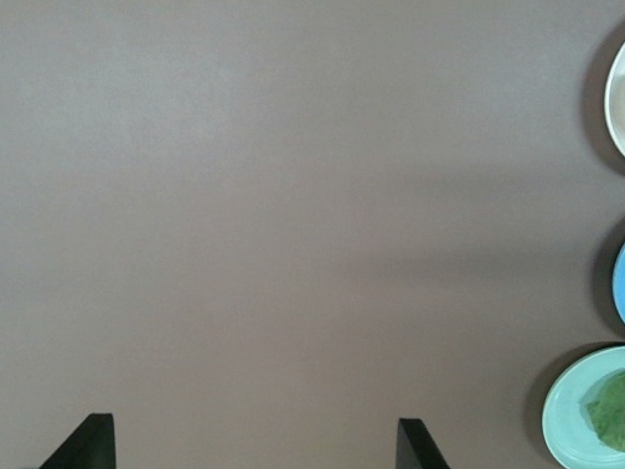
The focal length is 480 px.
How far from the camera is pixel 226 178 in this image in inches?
22.91

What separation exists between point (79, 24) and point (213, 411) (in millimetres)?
512

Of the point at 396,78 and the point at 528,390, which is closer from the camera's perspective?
the point at 396,78

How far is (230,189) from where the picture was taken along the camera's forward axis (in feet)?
1.919

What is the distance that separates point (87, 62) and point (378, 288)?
17.38 inches

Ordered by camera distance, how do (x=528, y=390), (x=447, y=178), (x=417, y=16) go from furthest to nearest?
1. (x=528, y=390)
2. (x=447, y=178)
3. (x=417, y=16)

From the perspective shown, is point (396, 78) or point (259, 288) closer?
point (396, 78)

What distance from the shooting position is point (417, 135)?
1.885 feet

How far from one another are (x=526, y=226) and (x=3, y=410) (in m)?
0.748

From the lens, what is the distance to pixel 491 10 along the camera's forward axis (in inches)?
21.59

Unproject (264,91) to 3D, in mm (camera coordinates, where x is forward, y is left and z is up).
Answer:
(562, 56, 165)

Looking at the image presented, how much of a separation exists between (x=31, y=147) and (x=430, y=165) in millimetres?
483

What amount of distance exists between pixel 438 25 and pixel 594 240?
0.319 meters

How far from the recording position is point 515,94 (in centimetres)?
56.7

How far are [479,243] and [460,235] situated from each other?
0.026 metres

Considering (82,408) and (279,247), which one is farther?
(82,408)

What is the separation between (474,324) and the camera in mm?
623

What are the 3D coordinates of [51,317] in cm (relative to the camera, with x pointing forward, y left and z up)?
(61.7, 34.9, -11.0)

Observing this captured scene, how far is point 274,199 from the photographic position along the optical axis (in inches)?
23.14

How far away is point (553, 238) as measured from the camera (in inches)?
23.66

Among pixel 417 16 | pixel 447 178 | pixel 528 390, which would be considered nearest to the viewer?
pixel 417 16

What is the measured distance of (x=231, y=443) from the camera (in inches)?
25.84

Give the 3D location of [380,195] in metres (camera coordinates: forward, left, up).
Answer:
(0.588, -0.081, 0.046)
